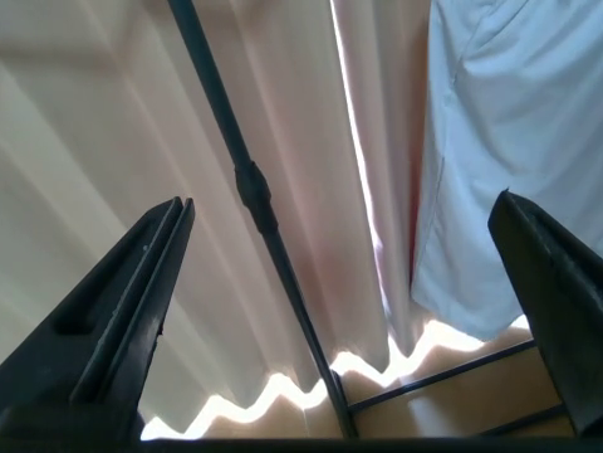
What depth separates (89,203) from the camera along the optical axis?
586 mm

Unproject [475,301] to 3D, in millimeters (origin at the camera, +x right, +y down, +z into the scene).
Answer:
(336, 145, 787)

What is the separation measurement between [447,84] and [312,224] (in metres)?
0.353

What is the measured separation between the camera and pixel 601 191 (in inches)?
20.52

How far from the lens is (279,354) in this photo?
1040 mm

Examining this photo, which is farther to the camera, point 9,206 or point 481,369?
point 481,369

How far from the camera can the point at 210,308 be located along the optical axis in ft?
2.749

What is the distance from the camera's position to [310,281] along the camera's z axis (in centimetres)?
89.7

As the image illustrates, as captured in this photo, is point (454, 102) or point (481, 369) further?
point (481, 369)

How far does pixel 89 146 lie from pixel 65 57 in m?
0.111

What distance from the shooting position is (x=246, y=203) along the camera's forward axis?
0.452 metres

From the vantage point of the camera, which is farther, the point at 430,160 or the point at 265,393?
the point at 265,393

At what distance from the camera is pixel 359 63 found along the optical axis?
54.7 centimetres

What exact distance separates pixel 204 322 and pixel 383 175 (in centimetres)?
47.0

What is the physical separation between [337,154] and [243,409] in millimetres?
820

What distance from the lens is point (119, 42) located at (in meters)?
0.492

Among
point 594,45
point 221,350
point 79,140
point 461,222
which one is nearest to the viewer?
point 594,45

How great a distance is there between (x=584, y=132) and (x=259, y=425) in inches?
39.62

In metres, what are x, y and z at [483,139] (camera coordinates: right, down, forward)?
(0.251, -0.122, 0.563)

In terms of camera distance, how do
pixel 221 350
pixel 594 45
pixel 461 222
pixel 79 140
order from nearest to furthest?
pixel 594 45 < pixel 79 140 < pixel 461 222 < pixel 221 350

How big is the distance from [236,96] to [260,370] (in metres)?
0.756

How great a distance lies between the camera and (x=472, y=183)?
625mm

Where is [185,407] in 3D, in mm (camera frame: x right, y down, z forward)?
(-319, 493, 1121)
